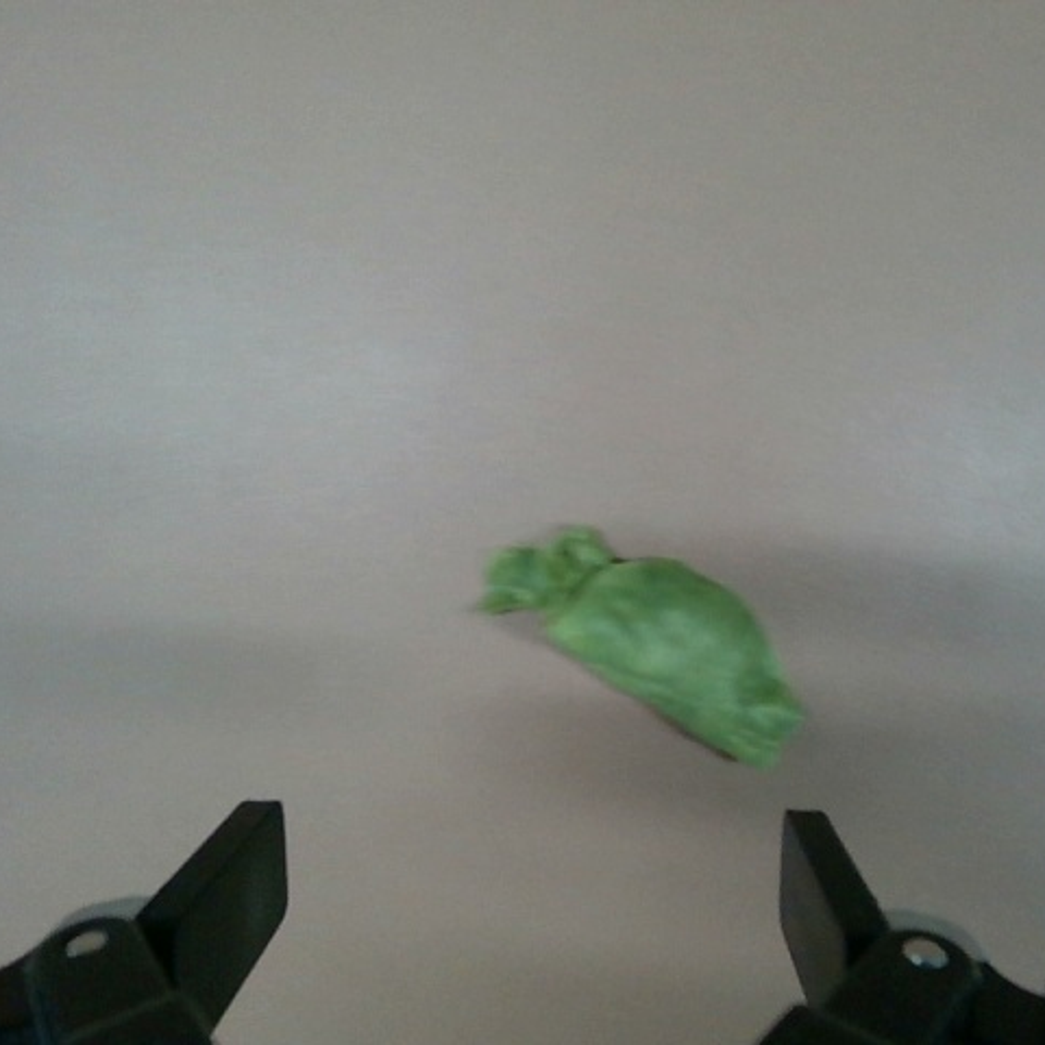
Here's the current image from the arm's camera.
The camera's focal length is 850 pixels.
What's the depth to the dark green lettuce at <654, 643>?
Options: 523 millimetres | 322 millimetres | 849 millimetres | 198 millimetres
322 millimetres
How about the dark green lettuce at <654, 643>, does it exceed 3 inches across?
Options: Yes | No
No
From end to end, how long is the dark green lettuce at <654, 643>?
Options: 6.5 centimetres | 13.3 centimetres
13.3 centimetres
